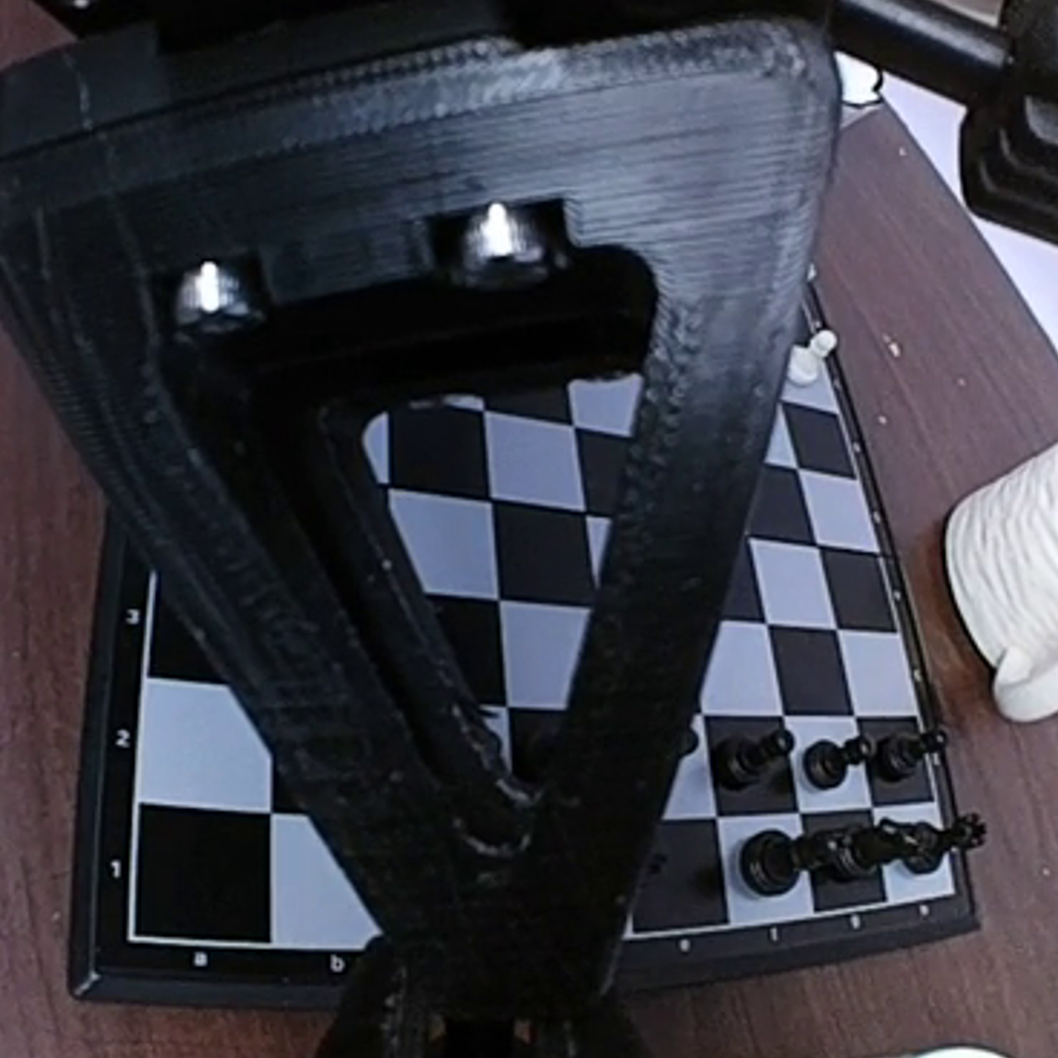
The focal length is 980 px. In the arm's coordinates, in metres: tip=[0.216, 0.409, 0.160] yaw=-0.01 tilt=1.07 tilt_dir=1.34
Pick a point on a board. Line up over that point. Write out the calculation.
Board: pixel (208, 901)
Where the gripper would land: (257, 1026)
Gap right in the picture ≈ -0.015 m
Gap up in the picture ≈ 0.028 m
Picture right, in the arm's axes = (cos(yaw), sin(yaw)) = (cos(-0.01), sin(-0.01)) = (1.000, -0.010)
Picture up, in the arm's axes = (-sin(yaw), cos(yaw)) = (0.010, 1.000)
Move = gap right · picture right + gap up · picture up = -0.015 · (1.000, -0.010) + 0.028 · (0.010, 1.000) = (-0.015, 0.028) m
Goal = tip + move = (0.216, 0.409) + (-0.015, 0.028) = (0.201, 0.437) m
Distance to move = √((-0.015)² + 0.028²) = 0.032 m
Already lined up (within 0.02 m)? 0.032 ≥ 0.02, so no
